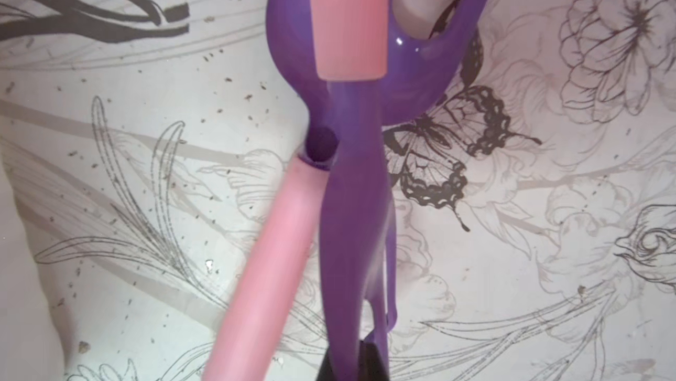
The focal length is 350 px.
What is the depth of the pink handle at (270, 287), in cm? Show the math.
True size ~ 2.1 cm
Endpoints: (241, 276), (294, 297)
Size in pixels = sqrt((294 - 241)**2 + (297 - 276)**2) = 57 px
Depth = focal length * true size / size in pixels = 350 * 2.1 / 57 = 12.9 cm
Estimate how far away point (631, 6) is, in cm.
13.5
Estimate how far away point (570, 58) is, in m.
0.14
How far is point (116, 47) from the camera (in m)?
0.13
